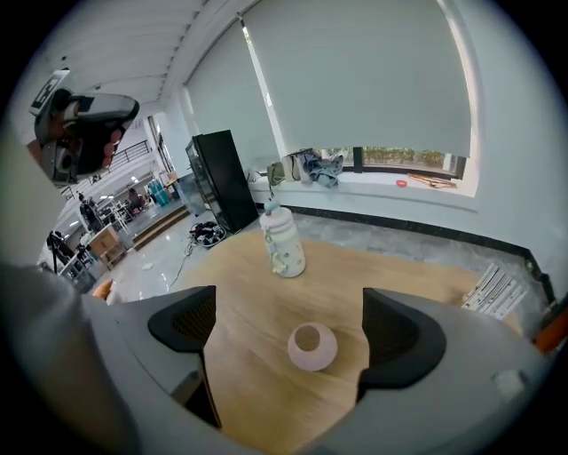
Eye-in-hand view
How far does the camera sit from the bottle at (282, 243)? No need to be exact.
26 centimeters
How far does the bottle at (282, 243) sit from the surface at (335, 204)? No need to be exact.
104 centimeters
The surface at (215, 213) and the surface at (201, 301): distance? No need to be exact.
169 centimeters
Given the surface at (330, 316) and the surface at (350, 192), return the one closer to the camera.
the surface at (330, 316)
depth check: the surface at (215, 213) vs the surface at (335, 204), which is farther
the surface at (215, 213)
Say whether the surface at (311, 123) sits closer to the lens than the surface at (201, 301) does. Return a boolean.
false
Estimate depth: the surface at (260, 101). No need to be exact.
116 centimeters
